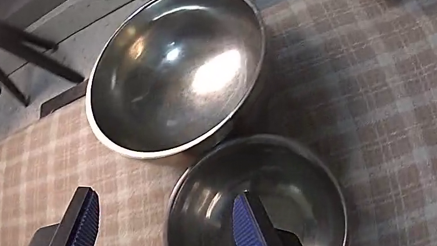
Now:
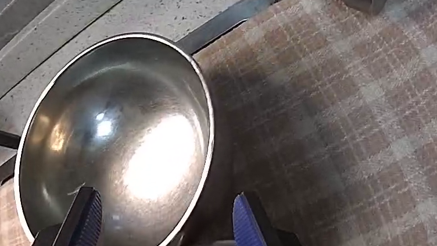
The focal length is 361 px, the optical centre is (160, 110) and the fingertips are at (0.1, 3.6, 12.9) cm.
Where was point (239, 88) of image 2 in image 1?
[282, 45]
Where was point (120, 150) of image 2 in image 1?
[182, 72]
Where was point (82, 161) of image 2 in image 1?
[149, 76]
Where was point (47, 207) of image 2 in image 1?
[115, 103]
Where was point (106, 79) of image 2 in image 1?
[179, 17]
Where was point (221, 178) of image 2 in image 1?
[257, 106]
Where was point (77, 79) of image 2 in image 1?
[155, 15]
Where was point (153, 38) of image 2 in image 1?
out of view
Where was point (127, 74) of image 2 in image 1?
[197, 15]
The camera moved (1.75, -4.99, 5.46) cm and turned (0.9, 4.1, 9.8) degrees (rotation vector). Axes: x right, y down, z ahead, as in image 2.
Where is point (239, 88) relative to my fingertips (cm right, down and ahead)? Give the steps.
Match in image 1: (282, 45)
Lens distortion: too large to triangulate
Estimated depth: about 23.9 cm
Right of the camera = (x - centre x) * depth / focal length = (239 - 160) * 23.9 / 361 = 5.2 cm
Down from the camera = (y - centre y) * depth / focal length = (88 - 110) * 23.9 / 361 = -1.5 cm
Offset = (right, down, depth) - fingertips = (5.2, -1.5, 23.9) - (0.1, 3.6, 12.9) = (5.1, -5.1, 11.0) cm
Between the fingers? no
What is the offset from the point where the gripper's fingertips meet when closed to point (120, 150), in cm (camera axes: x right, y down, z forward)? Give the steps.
Match in image 1: (182, 72)
Lens distortion: small
Corrected for the turn = (182, 72) rotated by (-0.9, -4.1, -9.8) degrees = (150, 77)
Parallax in y = 77 - 150 = -73 px
Pixels from centre = 77 - 110 = -33 px
Depth = (focal length * move down - pixels from centre * move ahead) / parallax = (361 * (-4.99) - (-33) * 5.46) / (-73) = (-1801.39 - (-180.18)) / (-73) = -1621.21 / (-73) = 22.2 cm
Right of the camera = (x - centre x) * depth / focal length = (120 - 160) * 22.2 / 361 = -2.5 cm
Down from the camera = (y - centre y) * depth / focal length = (150 - 110) * 22.2 / 361 = 2.5 cm
Offset = (right, down, depth) - fingertips = (-2.5, 2.5, 22.2) - (0.1, 3.6, 12.9) = (-2.6, -1.1, 9.3) cm
Between the fingers? no
